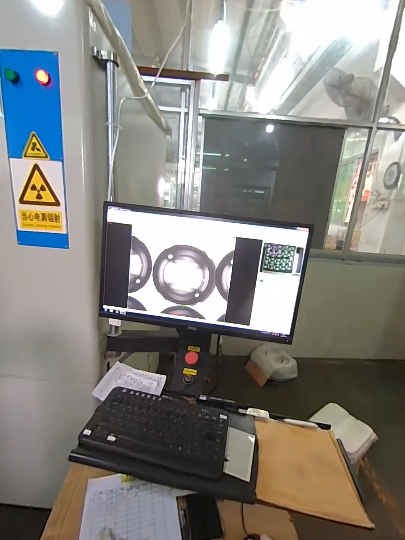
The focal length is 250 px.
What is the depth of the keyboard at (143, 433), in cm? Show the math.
Edges: (85, 425), (224, 459)
True span ≈ 34.0 cm
Span in pixels = √((224 − 85)² + (459 − 425)²) = 143 px
Depth = focal length × true span ÷ span in pixels = 250 × 34.0 ÷ 143 = 59.4 cm
